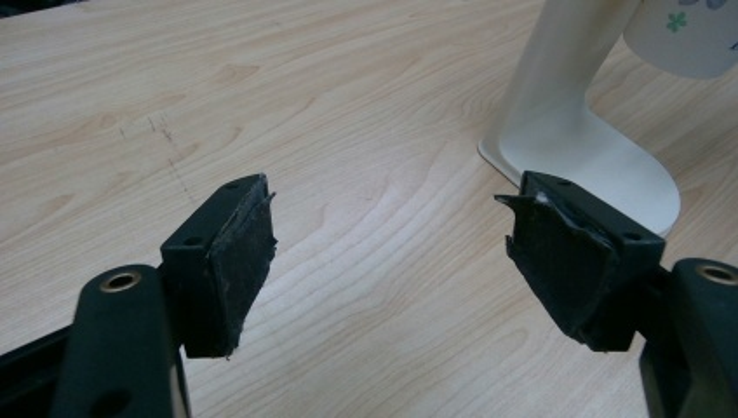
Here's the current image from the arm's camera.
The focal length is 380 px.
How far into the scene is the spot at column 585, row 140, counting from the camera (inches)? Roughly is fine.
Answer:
Somewhere near 11 inches.
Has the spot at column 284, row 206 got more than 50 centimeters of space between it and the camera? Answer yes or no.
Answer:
no
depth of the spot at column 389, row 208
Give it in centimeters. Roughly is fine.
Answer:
Maybe 25 centimeters.
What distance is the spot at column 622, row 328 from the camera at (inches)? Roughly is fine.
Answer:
3 inches.
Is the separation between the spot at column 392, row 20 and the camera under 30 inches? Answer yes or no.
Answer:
yes
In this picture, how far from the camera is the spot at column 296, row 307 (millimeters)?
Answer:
207 millimeters.
